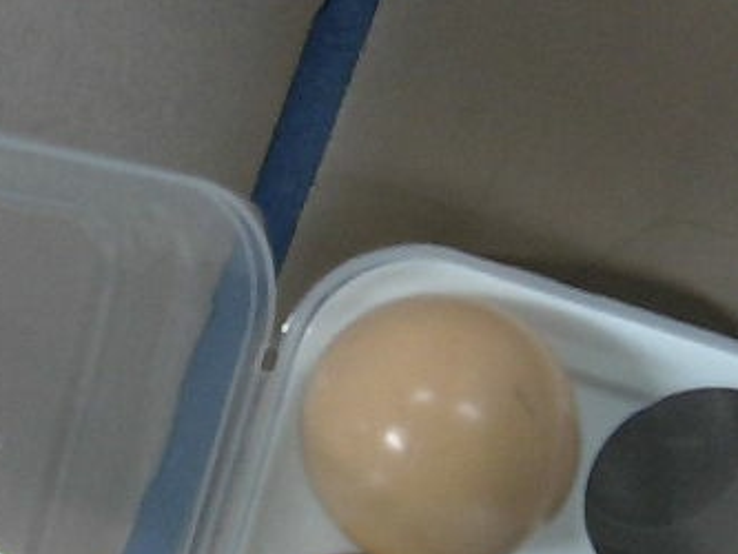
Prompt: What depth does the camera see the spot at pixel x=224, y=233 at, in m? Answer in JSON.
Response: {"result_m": 0.195}

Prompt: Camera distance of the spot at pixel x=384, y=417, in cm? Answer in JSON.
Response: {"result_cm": 13.8}

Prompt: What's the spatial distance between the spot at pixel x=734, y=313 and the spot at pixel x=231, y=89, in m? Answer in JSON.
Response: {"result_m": 0.102}

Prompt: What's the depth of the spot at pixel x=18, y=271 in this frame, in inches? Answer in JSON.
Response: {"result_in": 7.9}

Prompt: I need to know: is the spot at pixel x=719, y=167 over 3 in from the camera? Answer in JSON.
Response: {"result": true}

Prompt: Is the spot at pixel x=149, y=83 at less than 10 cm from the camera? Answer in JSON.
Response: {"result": false}

